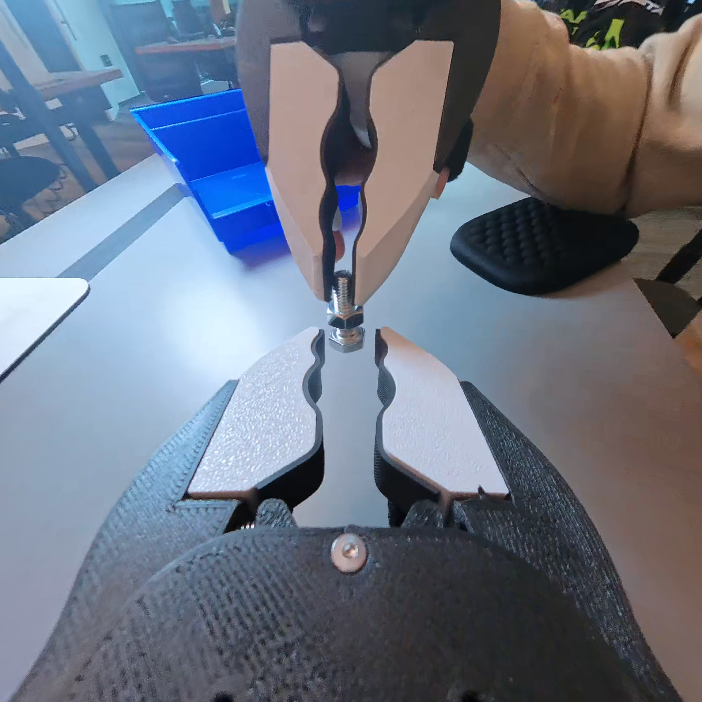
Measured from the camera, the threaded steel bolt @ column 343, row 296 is 12.1 cm away.
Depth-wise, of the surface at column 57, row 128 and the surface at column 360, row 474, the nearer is the surface at column 360, row 474.
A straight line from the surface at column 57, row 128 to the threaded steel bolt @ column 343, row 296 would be 69.0 cm long.
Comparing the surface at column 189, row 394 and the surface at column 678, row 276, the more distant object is the surface at column 678, row 276.
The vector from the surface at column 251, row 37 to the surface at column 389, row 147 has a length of 6.6 cm.
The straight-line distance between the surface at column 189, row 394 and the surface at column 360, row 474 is 14.4 cm.
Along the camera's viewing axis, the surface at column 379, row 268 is 11.6 cm out.
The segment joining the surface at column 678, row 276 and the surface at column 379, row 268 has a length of 78.8 cm.
